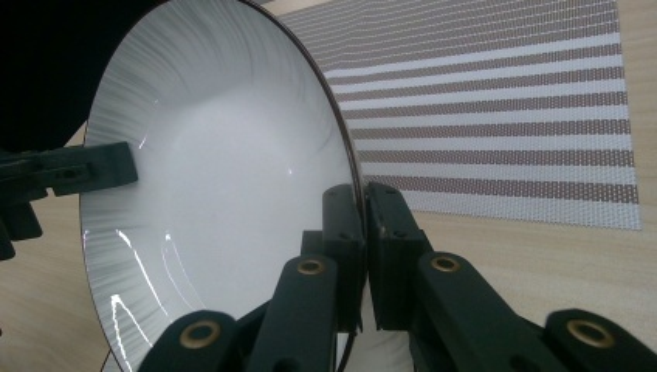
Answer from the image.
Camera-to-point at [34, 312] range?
0.320 metres
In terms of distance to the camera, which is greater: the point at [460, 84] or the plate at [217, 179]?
the point at [460, 84]
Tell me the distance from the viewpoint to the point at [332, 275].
0.066 metres
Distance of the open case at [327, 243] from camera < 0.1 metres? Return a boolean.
open case not found
